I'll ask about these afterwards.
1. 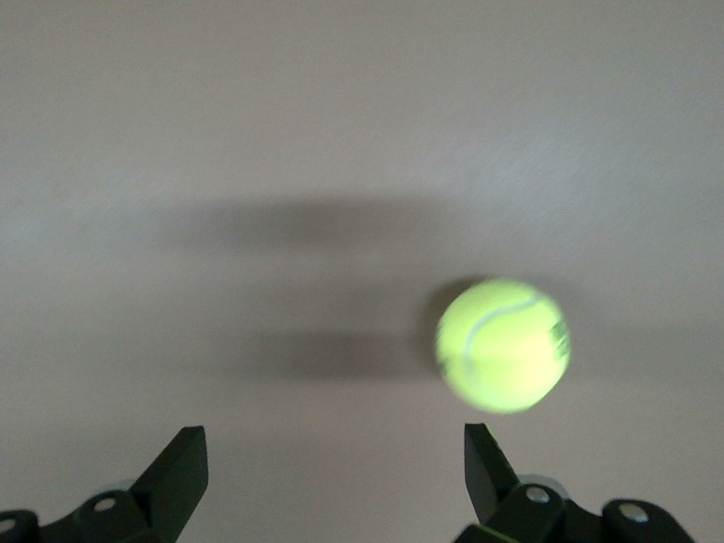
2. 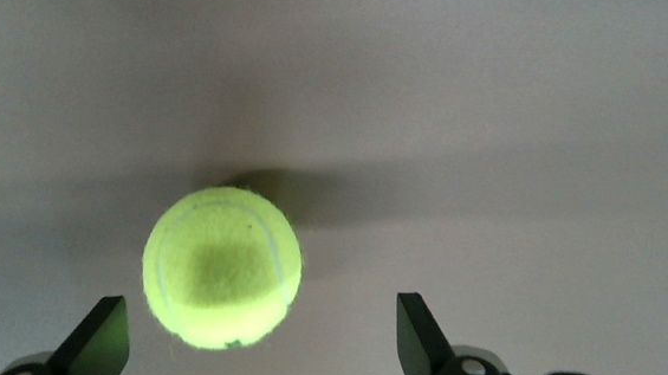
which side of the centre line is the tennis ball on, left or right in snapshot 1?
right
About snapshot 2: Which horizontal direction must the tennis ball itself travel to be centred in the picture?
right
